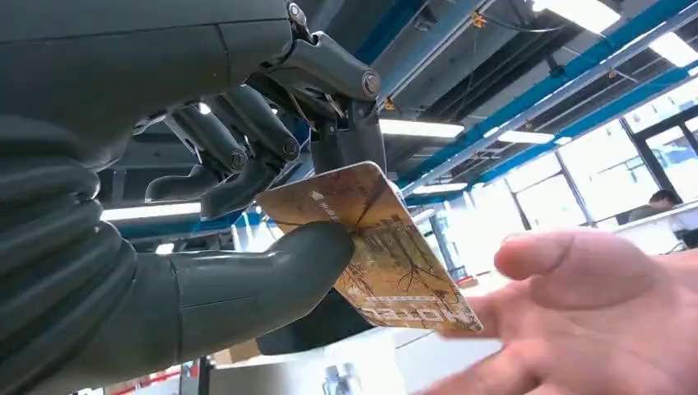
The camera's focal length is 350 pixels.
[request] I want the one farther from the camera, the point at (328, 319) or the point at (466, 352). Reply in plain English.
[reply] It would be the point at (328, 319).
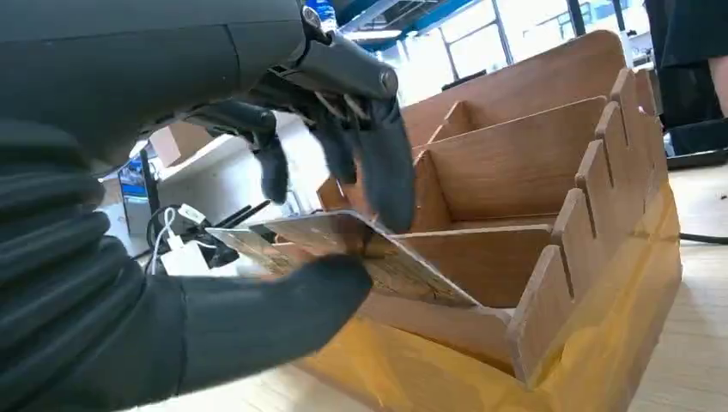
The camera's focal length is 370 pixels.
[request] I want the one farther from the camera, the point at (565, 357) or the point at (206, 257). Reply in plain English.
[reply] It would be the point at (206, 257).
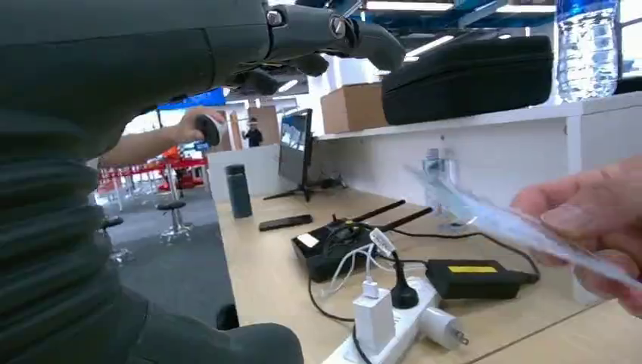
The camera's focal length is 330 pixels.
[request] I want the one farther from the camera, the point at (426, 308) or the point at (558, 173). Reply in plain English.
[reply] It would be the point at (558, 173).
